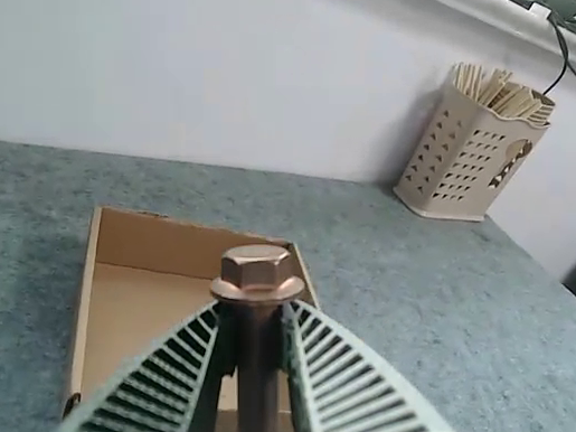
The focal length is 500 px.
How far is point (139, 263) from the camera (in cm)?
38.1
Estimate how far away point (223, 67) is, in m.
0.497
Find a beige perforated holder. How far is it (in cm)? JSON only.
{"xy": [470, 151], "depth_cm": 65.3}
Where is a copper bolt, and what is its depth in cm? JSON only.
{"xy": [256, 282], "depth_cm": 11.8}
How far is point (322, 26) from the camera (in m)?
0.518
